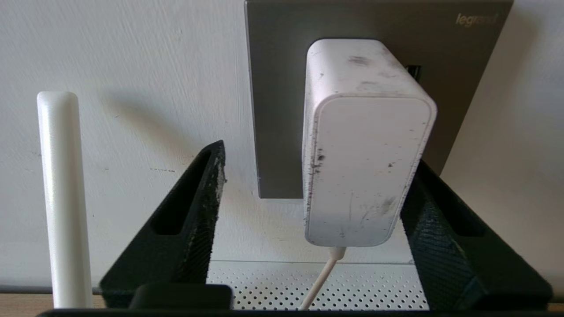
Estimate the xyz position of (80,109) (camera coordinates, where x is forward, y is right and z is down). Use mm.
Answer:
(127, -89, -23)

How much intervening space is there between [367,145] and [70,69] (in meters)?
0.122

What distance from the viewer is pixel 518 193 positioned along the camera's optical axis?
0.480ft

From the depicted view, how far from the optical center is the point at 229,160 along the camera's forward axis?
0.460 ft

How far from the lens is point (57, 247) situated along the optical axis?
0.116 m

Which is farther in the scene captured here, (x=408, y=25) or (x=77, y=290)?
(x=77, y=290)

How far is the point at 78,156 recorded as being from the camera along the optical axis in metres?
0.116

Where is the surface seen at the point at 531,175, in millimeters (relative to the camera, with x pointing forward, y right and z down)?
(140, 122, 7)

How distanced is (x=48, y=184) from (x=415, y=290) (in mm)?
195

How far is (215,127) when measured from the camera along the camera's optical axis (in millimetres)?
130

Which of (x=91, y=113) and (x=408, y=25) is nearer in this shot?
(x=408, y=25)

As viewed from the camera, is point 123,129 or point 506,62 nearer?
point 506,62

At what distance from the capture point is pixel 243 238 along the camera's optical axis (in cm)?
17.6

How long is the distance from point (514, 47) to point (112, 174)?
0.606ft

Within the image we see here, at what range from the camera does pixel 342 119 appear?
0.071 m

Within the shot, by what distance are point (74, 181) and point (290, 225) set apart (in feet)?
0.349

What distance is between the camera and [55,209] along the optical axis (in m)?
0.114

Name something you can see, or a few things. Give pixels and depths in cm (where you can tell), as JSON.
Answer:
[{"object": "flat white router", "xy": [309, 281]}, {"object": "dark grey square wall socket", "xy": [282, 88], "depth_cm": 11.2}, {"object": "small white cube-shaped adapter", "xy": [363, 149], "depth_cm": 7.6}]
